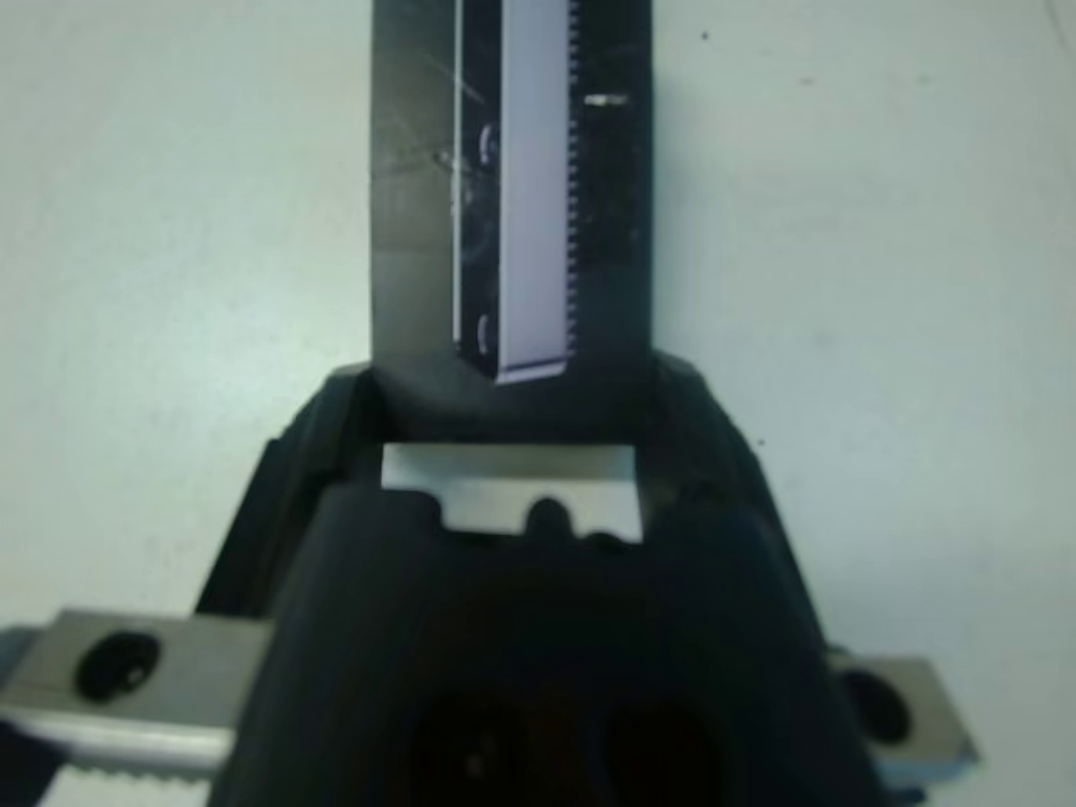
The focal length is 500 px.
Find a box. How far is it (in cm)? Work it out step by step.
Position in the image: (510, 163)
Endpoints: (372, 221), (649, 221)
Apparent size = 649 - 372 = 277 px
True size ≈ 5.4 cm
Depth = focal length · true size / apparent size = 500 · 5.4 / 277 = 9.7 cm
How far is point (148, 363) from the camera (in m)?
0.123
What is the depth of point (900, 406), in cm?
12.2
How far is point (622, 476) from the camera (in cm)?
11.7
